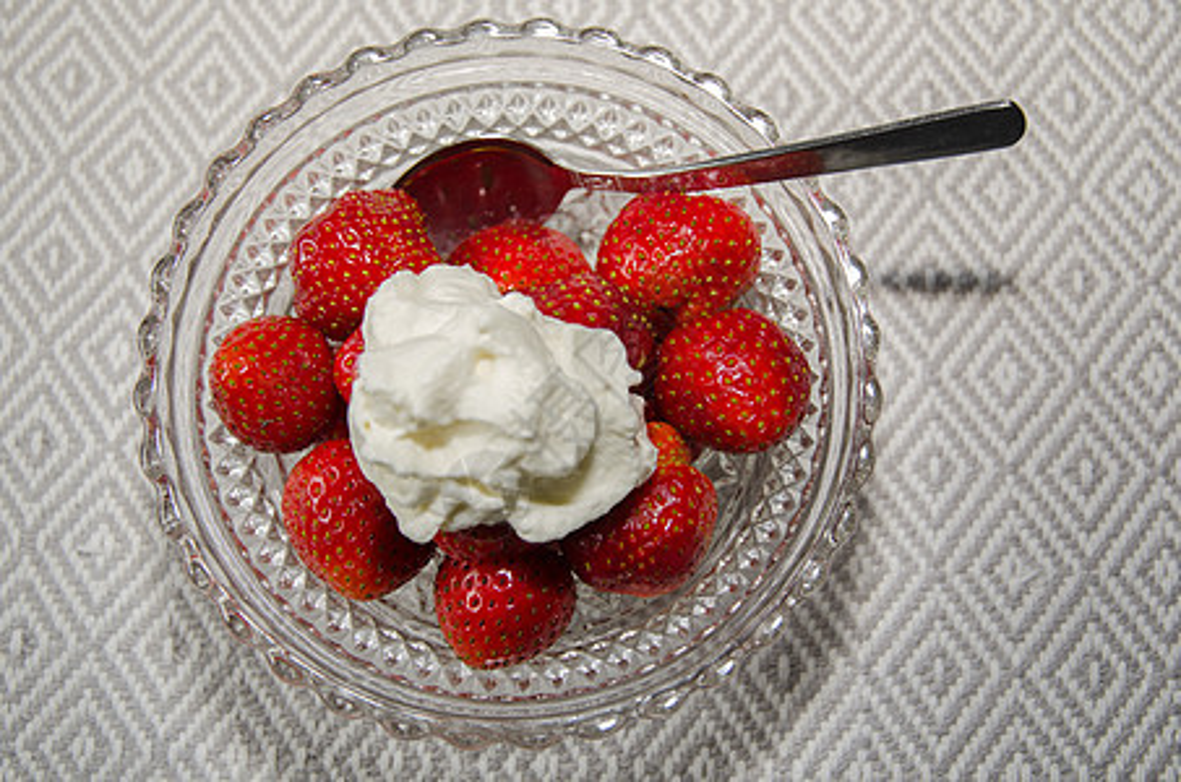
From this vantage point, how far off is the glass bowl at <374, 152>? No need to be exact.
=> approx. 0.39 metres
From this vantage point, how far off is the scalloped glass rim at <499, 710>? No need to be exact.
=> approx. 0.36 metres
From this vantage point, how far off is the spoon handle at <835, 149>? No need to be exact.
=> approx. 0.35 metres
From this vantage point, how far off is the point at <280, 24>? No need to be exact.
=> approx. 0.42 metres
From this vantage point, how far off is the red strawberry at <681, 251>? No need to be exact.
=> approx. 0.36 metres
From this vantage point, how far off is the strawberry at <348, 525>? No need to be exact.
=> approx. 0.35 metres
